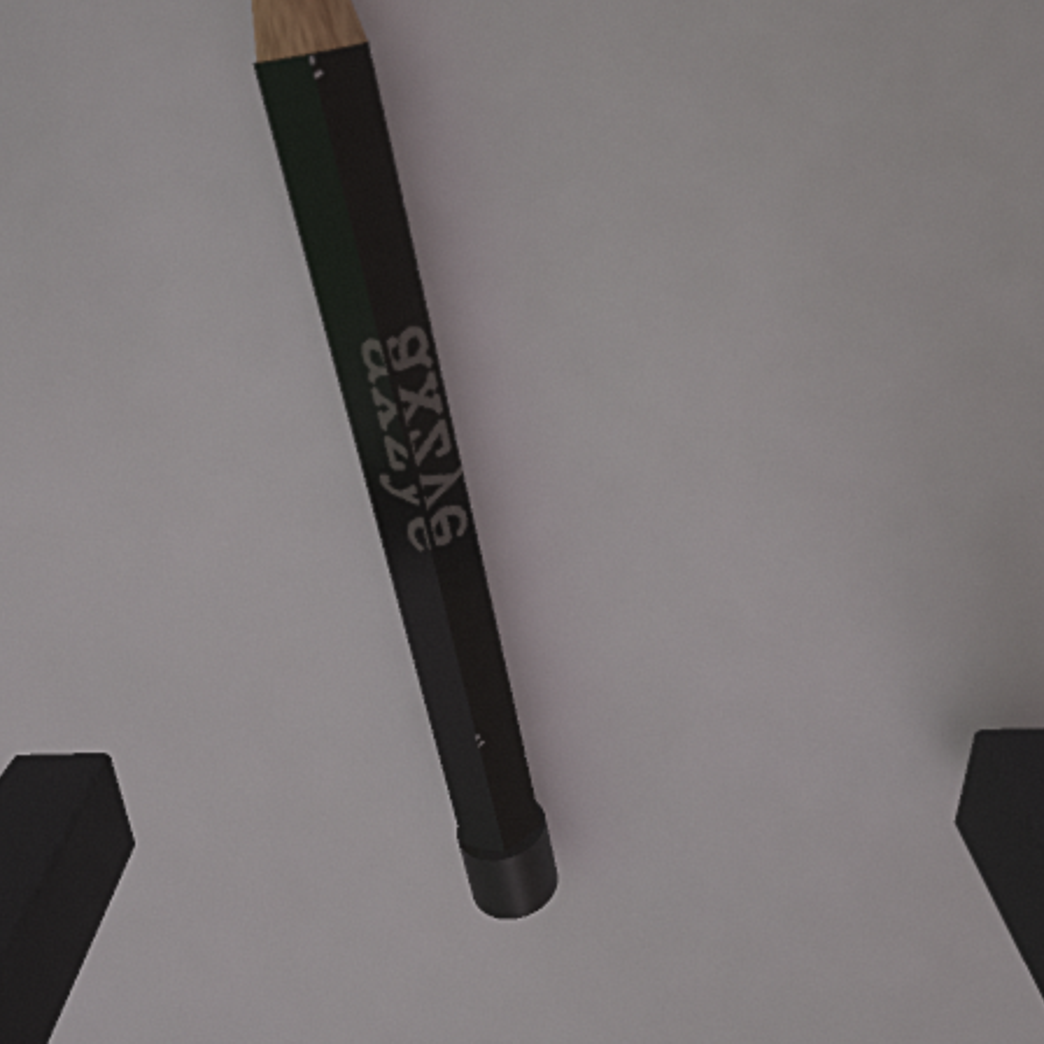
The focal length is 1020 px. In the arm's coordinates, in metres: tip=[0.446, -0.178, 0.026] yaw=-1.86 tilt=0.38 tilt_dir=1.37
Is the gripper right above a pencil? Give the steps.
Pencil: pixel (394, 399)
Where the gripper would land: (608, 663)
Error right in the picture ≈ -0.016 m
Error up in the picture ≈ 0.032 m
Picture right, in the arm's axes = (cos(yaw), sin(yaw)) = (cos(-1.86), sin(-1.86)) = (-0.285, -0.958)
Picture up, in the arm's axes = (-sin(yaw), cos(yaw)) = (0.958, -0.285)
Move = error right × picture right + error up × picture up = -0.016 × (-0.285, -0.958) + 0.032 × (0.958, -0.285) = (0.035, 0.006) m
Goal = tip + move = (0.446, -0.178) + (0.035, 0.006) = (0.481, -0.172) m
Length of the move = √(0.035² + 0.006²) = 0.036 m
Lined up (within 0.02 m)? 0.036 ≥ 0.02, so no
